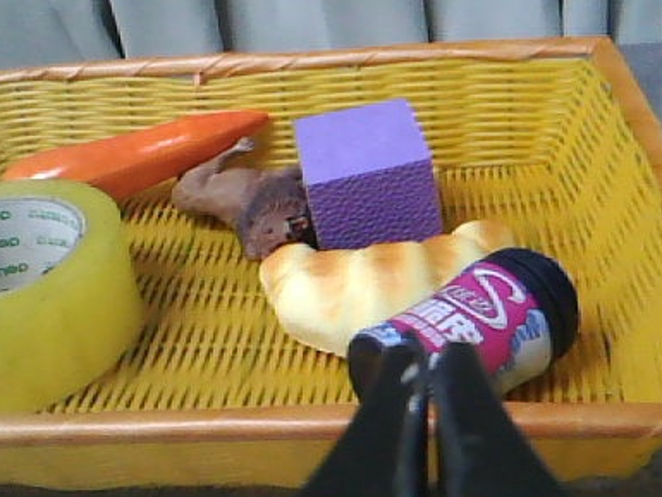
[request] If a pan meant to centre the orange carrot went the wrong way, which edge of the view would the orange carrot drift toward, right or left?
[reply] left
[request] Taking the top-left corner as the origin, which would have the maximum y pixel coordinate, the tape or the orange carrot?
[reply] the tape
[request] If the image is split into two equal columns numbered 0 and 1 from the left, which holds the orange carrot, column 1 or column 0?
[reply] column 0
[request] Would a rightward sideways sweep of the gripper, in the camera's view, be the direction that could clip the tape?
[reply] no
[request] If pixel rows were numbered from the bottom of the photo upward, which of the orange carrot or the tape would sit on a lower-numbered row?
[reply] the tape
